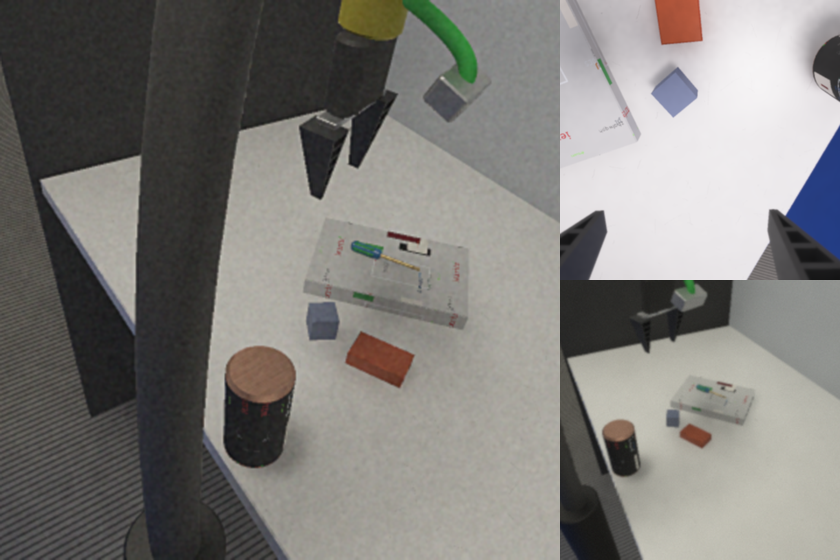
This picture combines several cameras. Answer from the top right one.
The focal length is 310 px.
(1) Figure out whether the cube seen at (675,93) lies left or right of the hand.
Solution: For the cube seen at (675,93), it's left.
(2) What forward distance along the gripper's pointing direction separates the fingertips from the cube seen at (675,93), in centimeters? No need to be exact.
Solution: Looks like 20 cm.
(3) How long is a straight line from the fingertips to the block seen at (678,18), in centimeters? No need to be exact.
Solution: About 23 cm.
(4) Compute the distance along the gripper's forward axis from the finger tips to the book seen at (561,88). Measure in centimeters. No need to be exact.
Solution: Still 21 cm.
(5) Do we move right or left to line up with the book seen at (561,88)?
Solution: Left!
